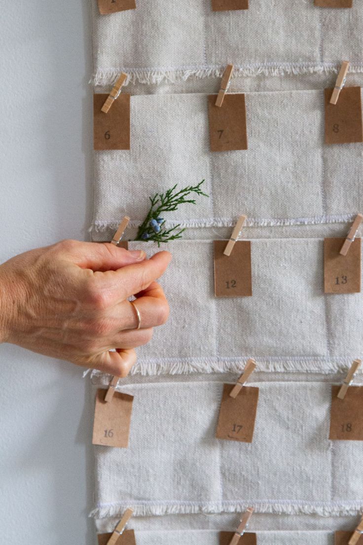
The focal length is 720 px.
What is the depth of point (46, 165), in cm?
50.6
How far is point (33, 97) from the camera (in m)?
0.51
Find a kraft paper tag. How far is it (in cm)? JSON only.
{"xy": [112, 419], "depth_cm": 49.8}
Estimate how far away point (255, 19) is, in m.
0.49
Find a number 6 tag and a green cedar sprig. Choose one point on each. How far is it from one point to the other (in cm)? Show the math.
Number 6 tag: at (111, 123), depth ≈ 49.5 cm
Green cedar sprig: at (166, 205), depth ≈ 49.0 cm
Offset across the image ≈ 6.8 cm
Depth offset = 49.5 - 49.0 = 0.5 cm
Total distance = √(offset across the image² + depth offset²) = √(6.8² + 0.5²) = 6.8 cm
